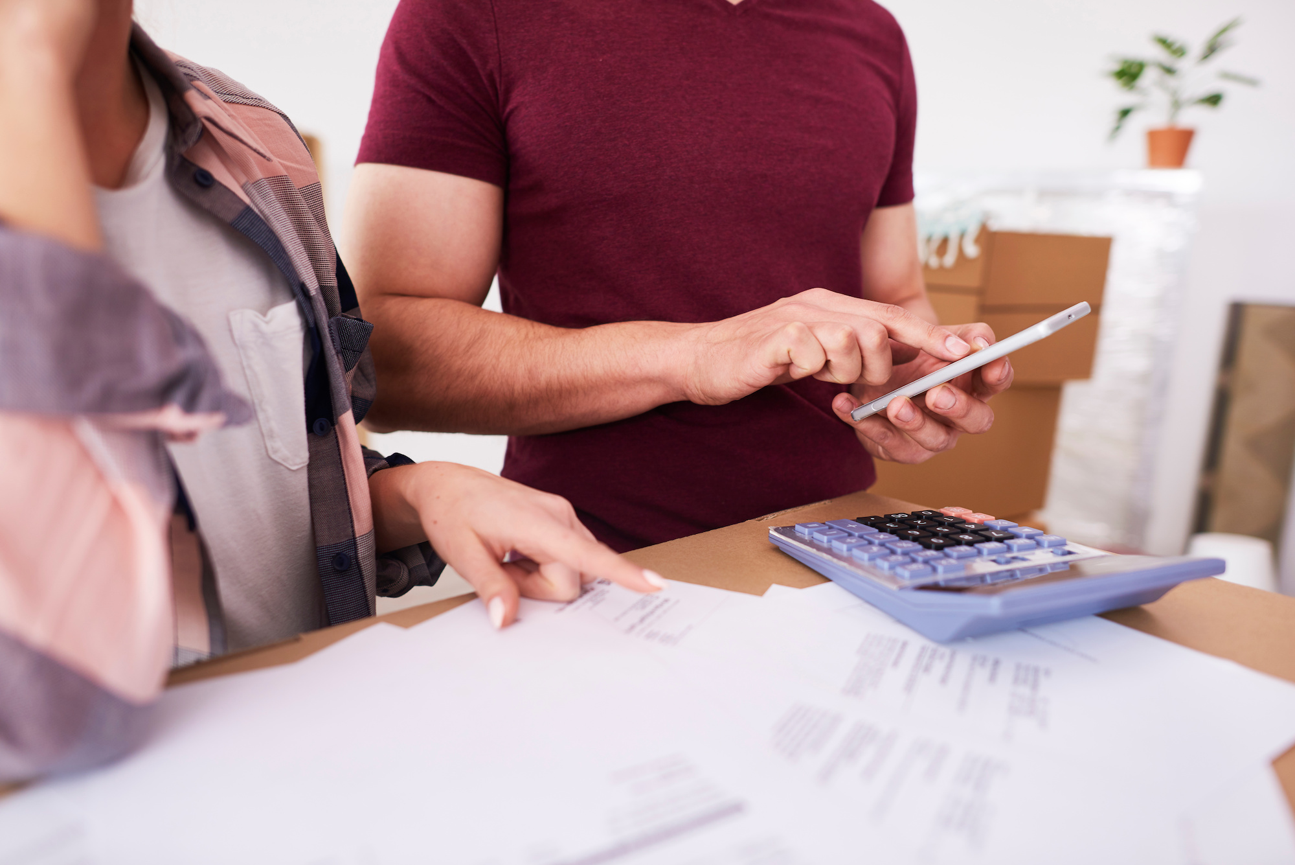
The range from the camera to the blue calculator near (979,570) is 37 centimetres.
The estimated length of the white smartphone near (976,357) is 12 centimetres.
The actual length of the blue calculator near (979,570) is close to 18 centimetres.
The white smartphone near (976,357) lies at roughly 43 centimetres from the camera.
